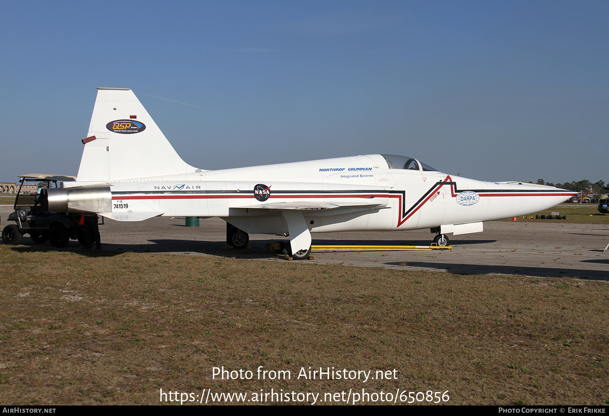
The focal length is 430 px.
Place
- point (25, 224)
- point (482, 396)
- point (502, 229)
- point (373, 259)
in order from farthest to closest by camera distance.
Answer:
point (502, 229) > point (25, 224) > point (373, 259) > point (482, 396)

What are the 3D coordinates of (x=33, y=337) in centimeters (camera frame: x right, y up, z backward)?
(-355, -170, -561)

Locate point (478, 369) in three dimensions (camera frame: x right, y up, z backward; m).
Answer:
(1.90, -1.75, -4.66)

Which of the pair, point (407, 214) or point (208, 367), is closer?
point (208, 367)

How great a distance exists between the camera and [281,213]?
14.1 m

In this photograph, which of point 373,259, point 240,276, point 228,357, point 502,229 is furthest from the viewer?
point 502,229

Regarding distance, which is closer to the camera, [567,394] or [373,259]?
[567,394]

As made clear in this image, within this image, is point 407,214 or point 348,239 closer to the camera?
point 407,214

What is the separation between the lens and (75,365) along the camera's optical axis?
4.68 m

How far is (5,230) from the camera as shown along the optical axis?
1698 cm

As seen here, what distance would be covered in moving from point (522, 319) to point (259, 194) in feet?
28.8

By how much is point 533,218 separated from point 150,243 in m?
32.1

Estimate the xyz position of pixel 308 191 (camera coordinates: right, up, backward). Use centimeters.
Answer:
(14, 54, -1403)

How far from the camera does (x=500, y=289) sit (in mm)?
8742

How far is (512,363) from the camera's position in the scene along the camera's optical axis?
4.84 metres

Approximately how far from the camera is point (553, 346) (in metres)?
5.40

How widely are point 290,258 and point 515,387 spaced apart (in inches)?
387

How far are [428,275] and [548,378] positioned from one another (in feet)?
19.7

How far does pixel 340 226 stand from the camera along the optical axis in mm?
14688

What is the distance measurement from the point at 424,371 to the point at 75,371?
146 inches

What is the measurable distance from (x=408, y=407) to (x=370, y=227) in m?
11.2

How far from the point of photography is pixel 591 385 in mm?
4234

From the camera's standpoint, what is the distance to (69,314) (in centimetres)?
679
